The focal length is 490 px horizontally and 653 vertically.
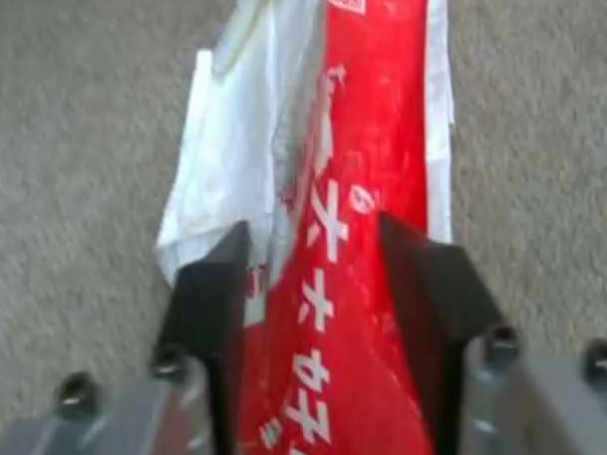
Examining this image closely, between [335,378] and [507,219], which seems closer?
[335,378]

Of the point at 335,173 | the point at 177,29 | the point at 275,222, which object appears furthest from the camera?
the point at 177,29

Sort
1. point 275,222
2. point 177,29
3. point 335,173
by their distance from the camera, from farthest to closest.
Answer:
point 177,29
point 335,173
point 275,222

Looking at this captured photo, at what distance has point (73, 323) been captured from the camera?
0.161 meters

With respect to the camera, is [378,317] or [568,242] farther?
[568,242]

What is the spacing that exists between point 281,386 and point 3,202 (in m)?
0.115

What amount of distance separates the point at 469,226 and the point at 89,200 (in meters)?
0.135

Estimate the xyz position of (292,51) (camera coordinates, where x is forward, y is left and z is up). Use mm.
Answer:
(138, 3, 38)

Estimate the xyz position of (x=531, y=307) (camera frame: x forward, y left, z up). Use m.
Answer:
(0.167, -0.075, -0.020)

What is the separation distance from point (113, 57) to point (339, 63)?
90 millimetres

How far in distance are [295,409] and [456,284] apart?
0.058 metres

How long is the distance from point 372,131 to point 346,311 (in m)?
0.048

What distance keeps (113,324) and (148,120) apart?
58 mm

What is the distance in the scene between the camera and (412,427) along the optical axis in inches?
5.53

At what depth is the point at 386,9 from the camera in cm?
18.3

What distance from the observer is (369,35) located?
0.179 meters

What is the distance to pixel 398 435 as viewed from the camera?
0.459ft

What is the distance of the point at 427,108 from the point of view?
0.171 m

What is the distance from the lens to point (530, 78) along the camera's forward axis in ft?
0.627

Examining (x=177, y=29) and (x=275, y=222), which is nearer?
(x=275, y=222)

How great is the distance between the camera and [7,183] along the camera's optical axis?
0.569ft

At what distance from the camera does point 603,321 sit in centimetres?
16.6

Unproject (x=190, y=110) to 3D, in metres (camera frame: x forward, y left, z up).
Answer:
(0.178, 0.042, 0.032)
